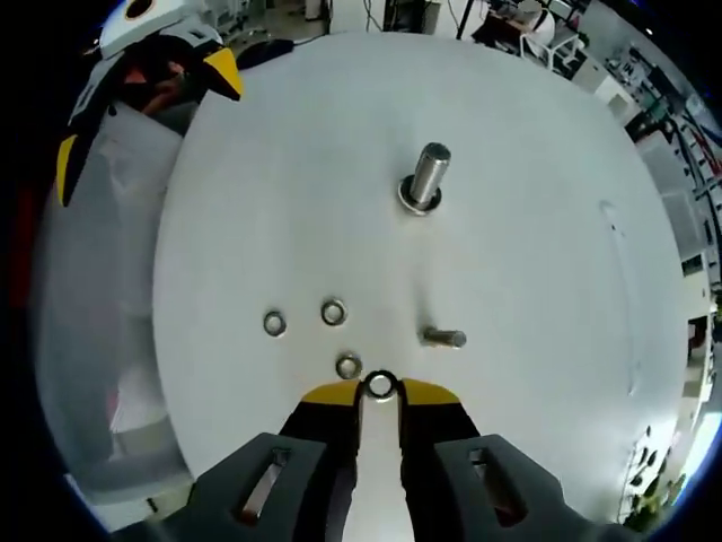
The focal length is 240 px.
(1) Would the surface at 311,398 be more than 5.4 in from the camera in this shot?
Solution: No.
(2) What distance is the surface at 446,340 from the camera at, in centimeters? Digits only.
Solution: 11.9
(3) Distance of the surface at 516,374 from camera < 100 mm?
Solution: No.
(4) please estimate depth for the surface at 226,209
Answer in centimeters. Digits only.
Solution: 18.7
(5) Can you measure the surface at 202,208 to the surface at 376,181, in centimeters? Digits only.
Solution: 17.3
